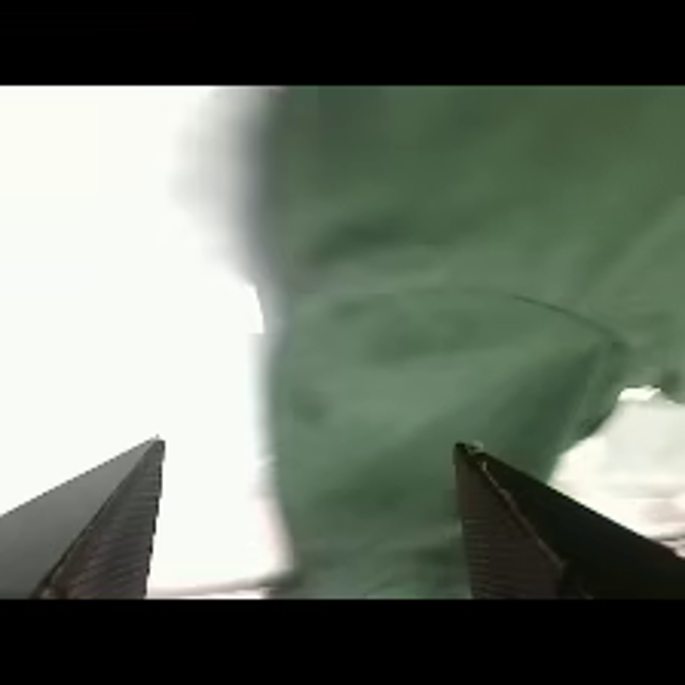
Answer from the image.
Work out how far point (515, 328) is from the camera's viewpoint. 27.2 cm
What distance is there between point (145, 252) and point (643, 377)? 26.7 cm
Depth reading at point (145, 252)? 17.8 cm
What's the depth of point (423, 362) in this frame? 26.2 cm
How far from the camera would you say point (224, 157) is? 16.9 cm
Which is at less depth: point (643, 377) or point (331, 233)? point (331, 233)
